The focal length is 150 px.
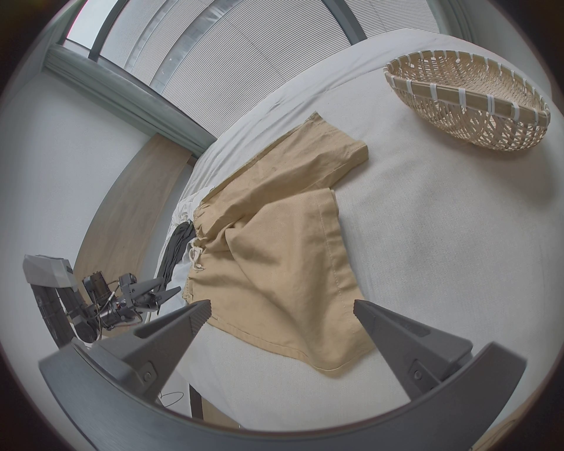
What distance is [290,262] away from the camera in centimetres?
14.3

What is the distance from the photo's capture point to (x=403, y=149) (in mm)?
155

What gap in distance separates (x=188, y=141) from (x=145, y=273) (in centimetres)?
109.5

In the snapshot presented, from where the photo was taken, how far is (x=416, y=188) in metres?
0.13

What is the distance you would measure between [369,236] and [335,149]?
0.424ft

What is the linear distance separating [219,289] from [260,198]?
20.7 centimetres

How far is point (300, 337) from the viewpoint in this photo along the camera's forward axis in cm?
15.5

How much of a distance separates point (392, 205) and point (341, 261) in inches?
3.50

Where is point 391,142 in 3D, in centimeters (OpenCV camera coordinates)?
(15.7, -11.9, 17.1)

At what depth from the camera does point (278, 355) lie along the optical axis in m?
0.16

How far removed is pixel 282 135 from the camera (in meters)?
0.36

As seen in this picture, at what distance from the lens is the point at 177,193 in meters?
1.06

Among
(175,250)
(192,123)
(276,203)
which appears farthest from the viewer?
(192,123)

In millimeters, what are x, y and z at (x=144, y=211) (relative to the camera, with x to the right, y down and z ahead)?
(-897, -97, 790)

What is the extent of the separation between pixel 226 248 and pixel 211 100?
130.5cm

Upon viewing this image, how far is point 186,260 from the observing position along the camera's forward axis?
1.371 feet

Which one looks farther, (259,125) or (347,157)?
(259,125)

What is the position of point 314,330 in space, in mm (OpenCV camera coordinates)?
(30, 96, 122)

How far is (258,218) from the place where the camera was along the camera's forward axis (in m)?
0.18

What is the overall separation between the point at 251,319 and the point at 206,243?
210 millimetres

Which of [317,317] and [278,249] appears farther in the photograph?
[278,249]

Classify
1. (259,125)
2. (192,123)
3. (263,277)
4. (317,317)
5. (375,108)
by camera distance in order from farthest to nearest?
1. (192,123)
2. (259,125)
3. (375,108)
4. (263,277)
5. (317,317)

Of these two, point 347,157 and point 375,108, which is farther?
point 375,108
